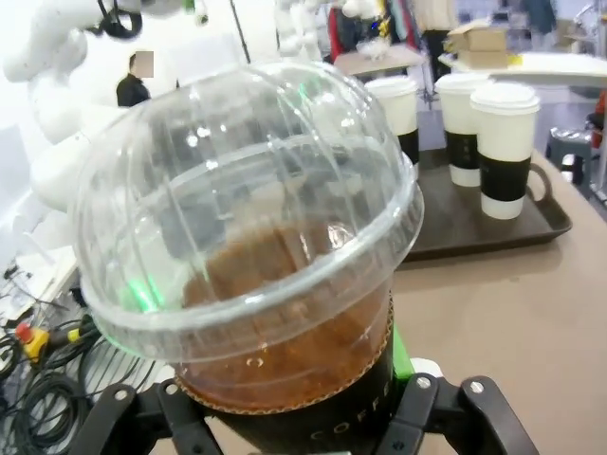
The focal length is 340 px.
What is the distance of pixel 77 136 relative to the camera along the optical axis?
49.4 centimetres

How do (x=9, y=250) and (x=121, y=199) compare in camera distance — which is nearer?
(x=121, y=199)

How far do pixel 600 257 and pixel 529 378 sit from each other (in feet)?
0.680

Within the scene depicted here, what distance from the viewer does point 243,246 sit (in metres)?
0.071

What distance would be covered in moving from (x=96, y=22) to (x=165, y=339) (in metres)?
0.668

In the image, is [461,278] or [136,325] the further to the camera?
[461,278]

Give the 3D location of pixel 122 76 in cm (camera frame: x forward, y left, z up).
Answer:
(244.8, 156.3, 138.2)

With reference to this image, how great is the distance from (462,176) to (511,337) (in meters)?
0.291

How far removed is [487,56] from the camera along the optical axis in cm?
121.6

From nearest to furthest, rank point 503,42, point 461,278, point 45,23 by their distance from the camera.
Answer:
point 461,278 < point 45,23 < point 503,42

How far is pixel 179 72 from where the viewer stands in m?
1.856

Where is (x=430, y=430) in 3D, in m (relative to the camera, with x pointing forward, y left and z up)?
(0.089, -0.039, -0.060)

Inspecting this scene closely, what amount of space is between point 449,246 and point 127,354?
1.963 ft

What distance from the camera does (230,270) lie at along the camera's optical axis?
2.76 inches

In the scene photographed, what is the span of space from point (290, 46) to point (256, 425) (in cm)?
218.8

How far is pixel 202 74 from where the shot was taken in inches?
77.63

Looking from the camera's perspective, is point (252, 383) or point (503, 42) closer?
point (252, 383)

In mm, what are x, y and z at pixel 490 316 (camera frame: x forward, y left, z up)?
(308, -190, -81)

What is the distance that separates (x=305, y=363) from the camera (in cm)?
7.7

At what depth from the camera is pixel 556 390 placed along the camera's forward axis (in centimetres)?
21.8

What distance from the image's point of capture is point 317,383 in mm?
79

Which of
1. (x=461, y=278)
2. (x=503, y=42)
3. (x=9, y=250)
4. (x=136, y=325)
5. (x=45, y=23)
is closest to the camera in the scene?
(x=136, y=325)

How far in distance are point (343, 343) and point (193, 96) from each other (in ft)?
0.225
